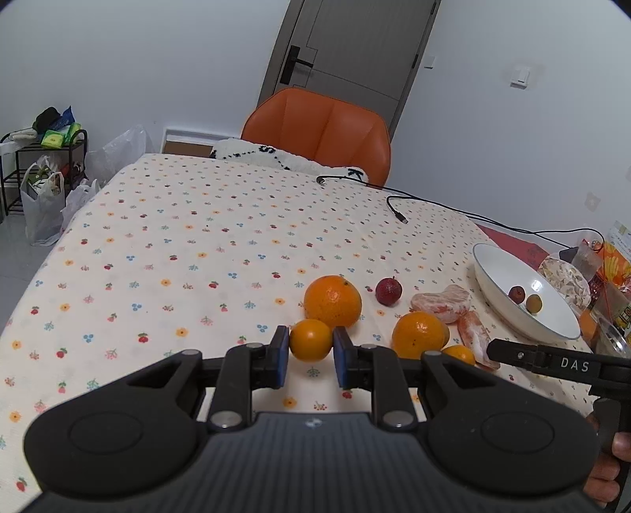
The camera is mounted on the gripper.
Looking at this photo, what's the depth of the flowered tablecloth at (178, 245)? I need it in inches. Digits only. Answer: 9.6
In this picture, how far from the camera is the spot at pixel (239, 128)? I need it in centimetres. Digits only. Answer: 152.8
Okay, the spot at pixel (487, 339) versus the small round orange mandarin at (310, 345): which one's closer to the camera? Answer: small round orange mandarin at (310, 345)
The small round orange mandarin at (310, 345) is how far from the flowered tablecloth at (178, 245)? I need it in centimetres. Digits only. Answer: 16.5
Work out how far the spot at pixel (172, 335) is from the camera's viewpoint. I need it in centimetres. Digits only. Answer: 16.6
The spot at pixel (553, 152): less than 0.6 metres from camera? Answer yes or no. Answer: No.
